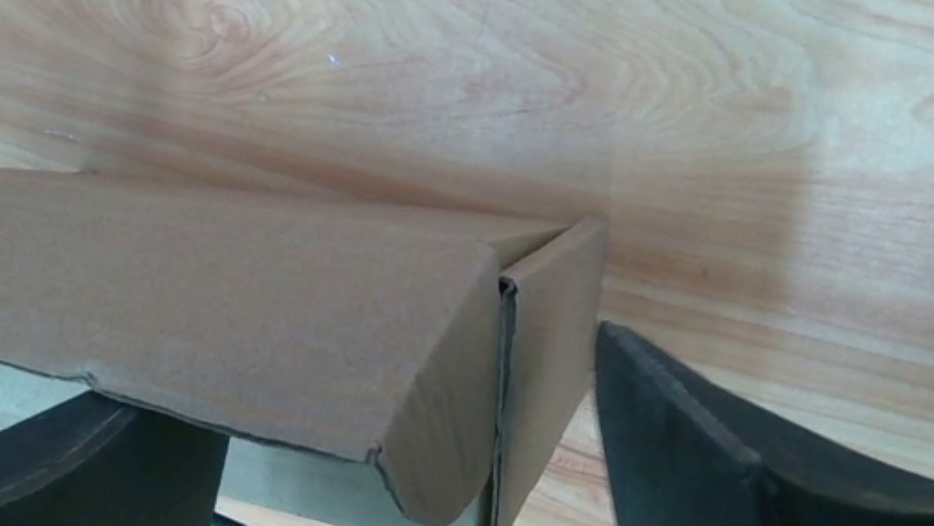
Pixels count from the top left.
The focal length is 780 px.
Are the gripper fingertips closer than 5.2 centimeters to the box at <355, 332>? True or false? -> True
